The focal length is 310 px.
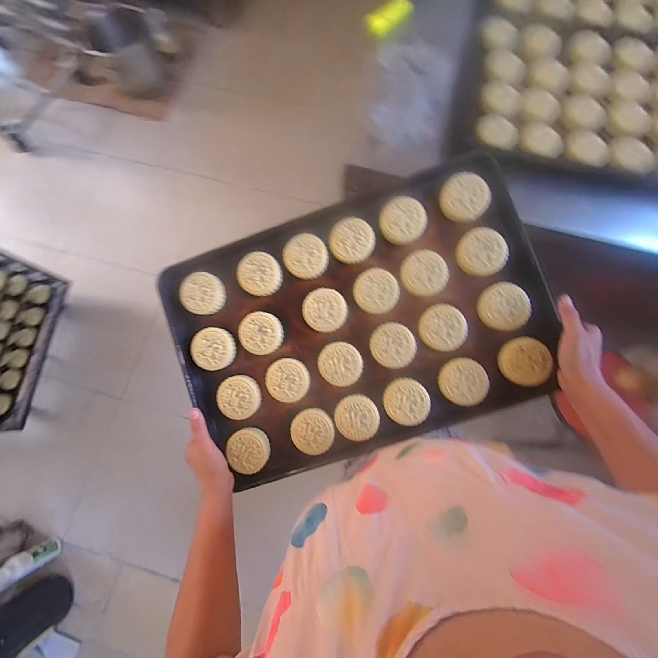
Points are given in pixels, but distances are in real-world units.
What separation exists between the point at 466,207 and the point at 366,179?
221 millimetres

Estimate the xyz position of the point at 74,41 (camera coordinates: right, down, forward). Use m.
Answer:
(-1.409, -1.596, 1.703)

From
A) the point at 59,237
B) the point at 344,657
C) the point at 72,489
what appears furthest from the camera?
the point at 59,237

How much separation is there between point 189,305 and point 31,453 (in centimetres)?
145.1

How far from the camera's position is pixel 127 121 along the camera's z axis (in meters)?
1.762

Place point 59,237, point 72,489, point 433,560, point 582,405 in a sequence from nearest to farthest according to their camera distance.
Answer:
point 433,560, point 582,405, point 72,489, point 59,237

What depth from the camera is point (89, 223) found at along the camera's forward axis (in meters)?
1.706

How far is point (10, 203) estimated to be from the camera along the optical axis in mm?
1641

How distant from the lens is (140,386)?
4.796 feet

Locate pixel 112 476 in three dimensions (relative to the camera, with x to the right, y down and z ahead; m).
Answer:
(-0.953, 0.648, 1.349)

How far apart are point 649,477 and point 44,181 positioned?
2.525 metres

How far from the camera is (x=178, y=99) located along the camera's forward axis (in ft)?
5.861

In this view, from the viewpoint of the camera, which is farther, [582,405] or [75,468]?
[75,468]

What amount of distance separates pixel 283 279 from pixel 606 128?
765 mm

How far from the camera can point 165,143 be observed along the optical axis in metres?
1.783

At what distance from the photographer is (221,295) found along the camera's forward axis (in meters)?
0.533

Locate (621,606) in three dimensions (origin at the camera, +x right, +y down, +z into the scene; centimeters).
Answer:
(15.6, 14.8, 16.4)

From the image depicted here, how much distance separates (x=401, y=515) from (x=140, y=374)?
5.187 ft

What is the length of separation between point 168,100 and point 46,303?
133.2cm

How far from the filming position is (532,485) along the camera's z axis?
0.863ft

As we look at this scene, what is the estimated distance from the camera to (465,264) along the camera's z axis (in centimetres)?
49.7

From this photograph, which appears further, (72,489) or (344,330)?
(72,489)

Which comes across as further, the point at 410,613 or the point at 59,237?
the point at 59,237
